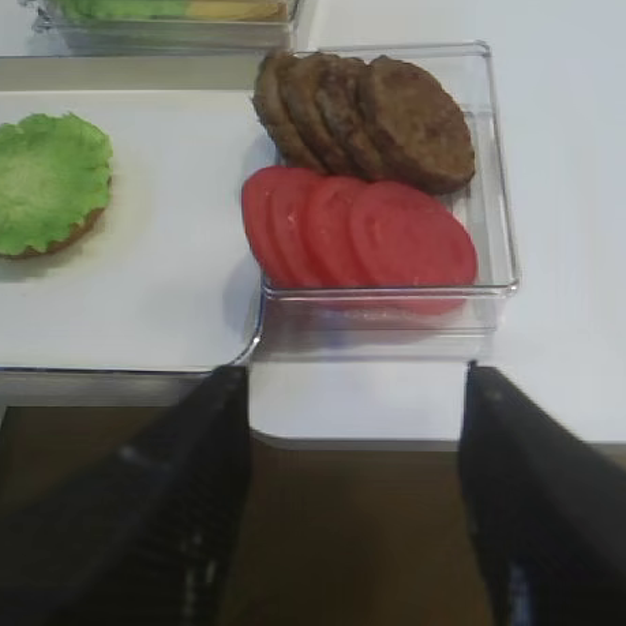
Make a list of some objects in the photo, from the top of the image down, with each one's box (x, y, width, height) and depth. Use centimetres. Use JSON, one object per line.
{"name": "clear plastic tray", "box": [263, 42, 258, 317], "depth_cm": 37.2}
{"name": "brown burger patty", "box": [252, 52, 75, 121], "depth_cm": 38.0}
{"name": "brown burger patty", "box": [280, 53, 79, 123], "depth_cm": 38.8}
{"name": "brown burger patty", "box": [359, 56, 116, 138], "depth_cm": 40.5}
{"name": "brown burger patty", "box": [315, 57, 74, 123], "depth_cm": 38.3}
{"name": "red tomato slice", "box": [241, 166, 54, 120], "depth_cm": 35.1}
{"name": "red tomato slice", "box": [269, 168, 57, 120], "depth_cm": 35.8}
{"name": "red tomato slice", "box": [303, 176, 65, 112], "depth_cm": 35.6}
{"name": "red tomato slice", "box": [349, 181, 128, 105], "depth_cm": 37.5}
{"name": "brown burger patty", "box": [3, 207, 102, 52], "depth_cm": 41.8}

